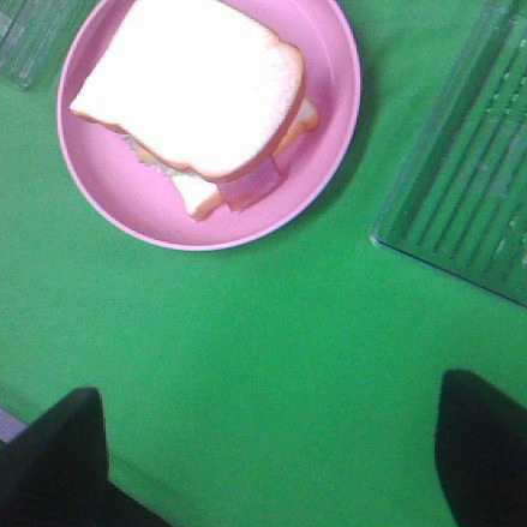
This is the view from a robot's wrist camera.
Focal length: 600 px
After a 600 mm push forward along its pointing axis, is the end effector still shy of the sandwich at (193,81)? No.
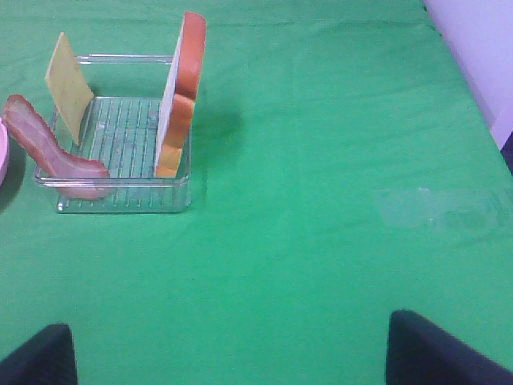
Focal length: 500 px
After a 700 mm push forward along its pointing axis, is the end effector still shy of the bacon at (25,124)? No.
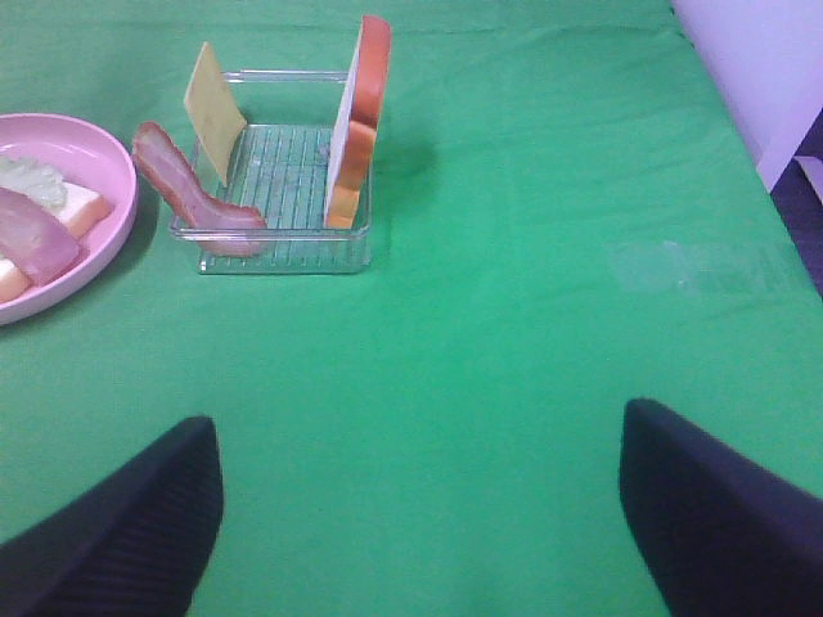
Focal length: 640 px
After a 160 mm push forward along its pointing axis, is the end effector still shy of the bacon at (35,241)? Yes.
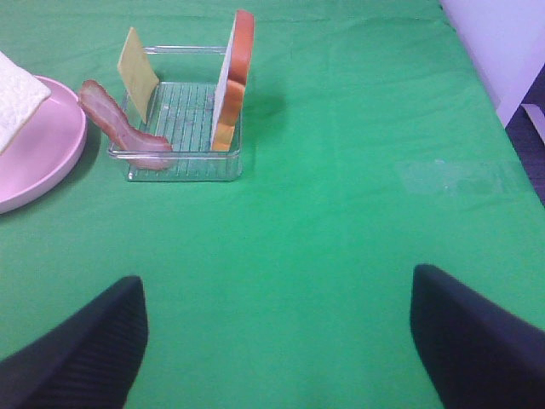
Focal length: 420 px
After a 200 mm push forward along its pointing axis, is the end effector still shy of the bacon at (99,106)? Yes.
